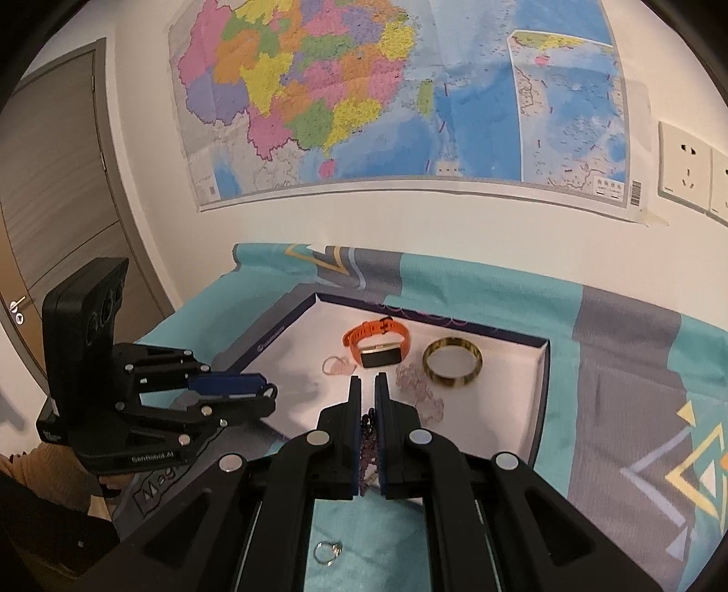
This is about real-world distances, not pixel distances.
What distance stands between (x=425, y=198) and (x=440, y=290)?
0.417 feet

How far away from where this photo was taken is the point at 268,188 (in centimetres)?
47.3

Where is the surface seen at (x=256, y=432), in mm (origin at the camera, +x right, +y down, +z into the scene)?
(-108, 116, 244)

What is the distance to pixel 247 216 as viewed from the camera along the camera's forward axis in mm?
555

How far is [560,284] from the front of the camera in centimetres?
28.2

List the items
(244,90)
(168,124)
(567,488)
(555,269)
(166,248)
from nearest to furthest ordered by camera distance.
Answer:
(567,488)
(555,269)
(244,90)
(168,124)
(166,248)

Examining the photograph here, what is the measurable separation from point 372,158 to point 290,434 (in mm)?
350

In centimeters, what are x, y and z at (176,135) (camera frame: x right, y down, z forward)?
(-53.4, -50.6, 52.8)

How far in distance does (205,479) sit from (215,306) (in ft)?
1.55

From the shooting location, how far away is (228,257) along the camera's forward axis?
0.70 metres

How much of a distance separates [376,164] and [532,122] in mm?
213

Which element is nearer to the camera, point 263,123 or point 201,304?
point 263,123

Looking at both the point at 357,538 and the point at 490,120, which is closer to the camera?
the point at 357,538

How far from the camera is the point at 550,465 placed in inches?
6.44

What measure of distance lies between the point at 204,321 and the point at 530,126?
55.0 cm

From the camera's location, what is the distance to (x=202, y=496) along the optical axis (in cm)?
5.2

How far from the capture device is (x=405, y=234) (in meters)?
0.38

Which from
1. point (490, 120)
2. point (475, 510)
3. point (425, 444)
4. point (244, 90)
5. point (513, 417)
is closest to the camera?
point (475, 510)

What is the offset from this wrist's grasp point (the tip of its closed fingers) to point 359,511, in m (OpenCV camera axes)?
(-0.005, 0.111, 0.043)

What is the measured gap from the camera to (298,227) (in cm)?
49.1

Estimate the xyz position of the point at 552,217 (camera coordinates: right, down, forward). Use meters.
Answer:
(0.217, -0.113, 0.257)

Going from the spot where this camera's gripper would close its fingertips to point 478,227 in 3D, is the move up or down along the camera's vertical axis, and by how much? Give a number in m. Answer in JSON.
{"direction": "up", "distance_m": 0.147}

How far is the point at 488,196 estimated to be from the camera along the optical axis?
0.29 meters

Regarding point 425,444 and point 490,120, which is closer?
point 425,444

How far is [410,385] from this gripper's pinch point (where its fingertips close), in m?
0.14

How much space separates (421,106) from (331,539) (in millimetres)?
439

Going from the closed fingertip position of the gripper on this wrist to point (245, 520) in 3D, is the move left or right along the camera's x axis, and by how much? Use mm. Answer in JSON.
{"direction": "left", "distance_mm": 34}
